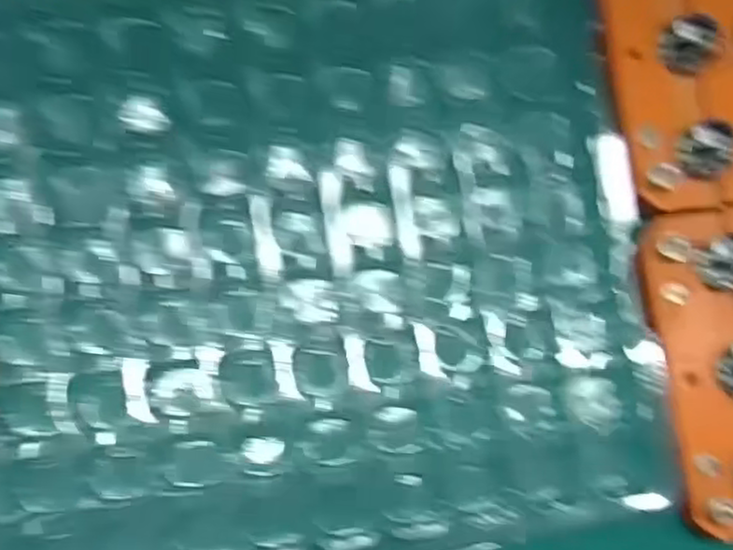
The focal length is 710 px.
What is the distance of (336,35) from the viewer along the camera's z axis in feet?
1.15

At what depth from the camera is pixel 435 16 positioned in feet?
1.18

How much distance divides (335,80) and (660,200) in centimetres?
15.9

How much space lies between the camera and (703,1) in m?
0.35

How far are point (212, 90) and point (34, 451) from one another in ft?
0.58

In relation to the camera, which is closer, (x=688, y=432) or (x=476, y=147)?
(x=688, y=432)

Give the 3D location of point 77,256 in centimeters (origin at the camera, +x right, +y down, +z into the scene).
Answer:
(-12.8, -0.6, 32.5)

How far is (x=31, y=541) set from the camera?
288 mm

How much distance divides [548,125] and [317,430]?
7.12 inches

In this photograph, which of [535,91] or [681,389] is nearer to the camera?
[681,389]

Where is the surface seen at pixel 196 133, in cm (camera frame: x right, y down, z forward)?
(-7.6, -6.1, 33.8)

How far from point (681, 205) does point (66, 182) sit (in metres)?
0.28

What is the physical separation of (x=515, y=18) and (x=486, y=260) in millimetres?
121

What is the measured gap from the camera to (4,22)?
34.4 centimetres

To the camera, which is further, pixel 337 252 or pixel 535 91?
pixel 535 91

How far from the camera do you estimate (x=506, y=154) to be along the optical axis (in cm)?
34.8

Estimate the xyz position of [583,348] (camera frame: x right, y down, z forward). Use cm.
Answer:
(10.1, 3.5, 32.7)

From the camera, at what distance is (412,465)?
315mm

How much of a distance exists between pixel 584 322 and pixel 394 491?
0.12 m

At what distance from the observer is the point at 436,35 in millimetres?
360

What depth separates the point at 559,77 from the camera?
1.178 ft
